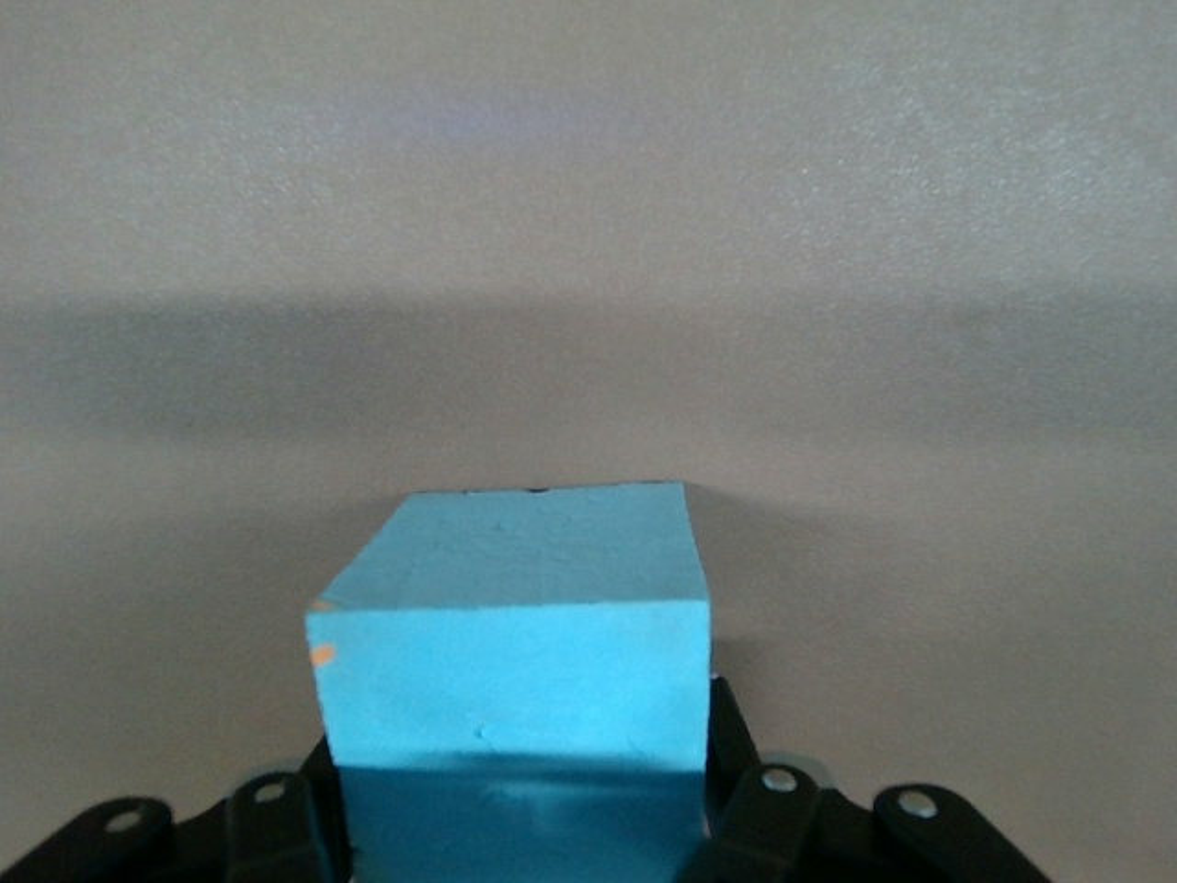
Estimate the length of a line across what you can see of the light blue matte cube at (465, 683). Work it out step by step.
Actual span ~ 6.0 cm
Opposite edges: (317, 683), (708, 683)
Span in pixels = 708 - 317 = 391 px
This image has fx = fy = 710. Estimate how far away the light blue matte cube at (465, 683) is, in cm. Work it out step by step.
Distance from the camera = focal length * actual span / span in pixels = 710 * 6.0 / 391 = 10.9 cm
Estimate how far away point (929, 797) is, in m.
0.10
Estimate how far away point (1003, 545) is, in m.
0.16
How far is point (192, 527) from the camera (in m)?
0.17
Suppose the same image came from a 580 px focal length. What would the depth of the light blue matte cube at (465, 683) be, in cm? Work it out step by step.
Distance from the camera = focal length * actual span / span in pixels = 580 * 6.0 / 391 = 8.9 cm
